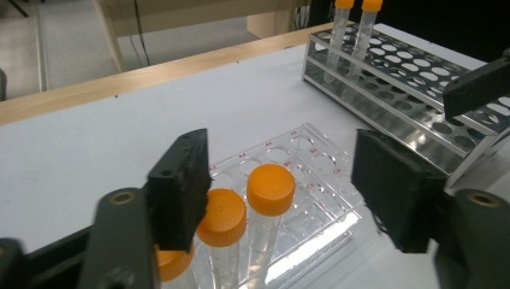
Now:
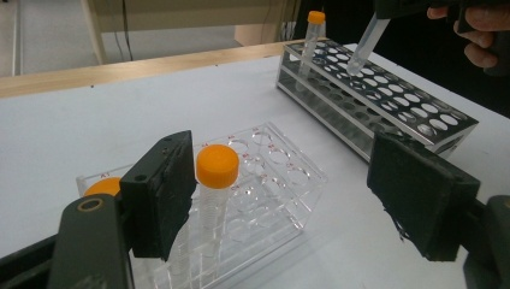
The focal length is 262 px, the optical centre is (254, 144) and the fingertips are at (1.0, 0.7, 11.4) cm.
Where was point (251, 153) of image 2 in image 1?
[293, 160]
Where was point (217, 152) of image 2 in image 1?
[270, 174]
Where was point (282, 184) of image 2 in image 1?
[330, 194]
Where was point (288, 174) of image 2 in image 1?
[336, 181]
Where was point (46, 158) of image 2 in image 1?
[80, 175]
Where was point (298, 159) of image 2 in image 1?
[345, 163]
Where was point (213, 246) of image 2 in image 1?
[263, 266]
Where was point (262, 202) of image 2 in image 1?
[312, 215]
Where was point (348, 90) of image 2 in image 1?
[385, 78]
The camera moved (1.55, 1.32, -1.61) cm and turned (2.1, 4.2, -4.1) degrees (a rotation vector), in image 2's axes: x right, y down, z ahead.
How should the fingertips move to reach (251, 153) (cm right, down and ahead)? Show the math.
In image 1: (293, 160)
Lens distortion: small
Without the rotation = (293, 160) rotated by (-2.1, -4.2, 4.1) degrees = (272, 172)
Disparity in x = 272 - 251 = 21 px
Pixels from centre = 272 - 254 = 18 px
Depth = (focal length × move right - pixels from centre × move ahead) / disparity = (262 × 1.55 - 18 × (-1.61)) / 21 = (406.1 - (-28.98)) / 21 = 435.08 / 21 = 20.7 cm
Right of the camera = (x - centre x) × depth / focal length = (251 - 254) × 20.7 / 262 = -0.2 cm
Down from the camera = (y - centre y) × depth / focal length = (153 - 144) × 20.7 / 262 = 0.7 cm
Offset = (right, down, depth) - fingertips = (-0.2, 0.7, 20.7) - (1.0, 0.7, 11.4) = (-1.2, 0.0, 9.3) cm
Between the fingers? no
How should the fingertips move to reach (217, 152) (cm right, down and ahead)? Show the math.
In image 1: (270, 174)
Lens distortion: small
Without the rotation = (270, 174) rotated by (-2.1, -4.2, 4.1) degrees = (248, 184)
Disparity in y = 184 - 152 = 32 px
Pixels from centre = 184 - 144 = 40 px
Depth = (focal length × move down - pixels from centre × move ahead) / disparity = (262 × 1.32 - 40 × (-1.61)) / 32 = (345.84 - (-64.4)) / 32 = 410.24 / 32 = 12.8 cm
Right of the camera = (x - centre x) × depth / focal length = (217 - 254) × 12.8 / 262 = -1.8 cm
Down from the camera = (y - centre y) × depth / focal length = (152 - 144) × 12.8 / 262 = 0.4 cm
Offset = (right, down, depth) - fingertips = (-1.8, 0.4, 12.8) - (1.0, 0.7, 11.4) = (-2.8, -0.3, 1.4) cm
Between the fingers? maybe
